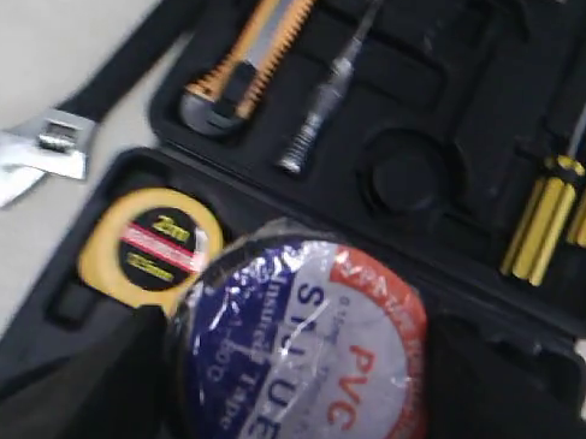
<question>How far from the camera would you say pixel (124, 64) is, in meters?</question>
<answer>0.318</answer>
<question>How far from the camera would you say pixel (413, 51) is, in meters?</question>
<answer>0.340</answer>
<question>How far from the camera would you say pixel (152, 247) is, in meters?</question>
<answer>0.271</answer>
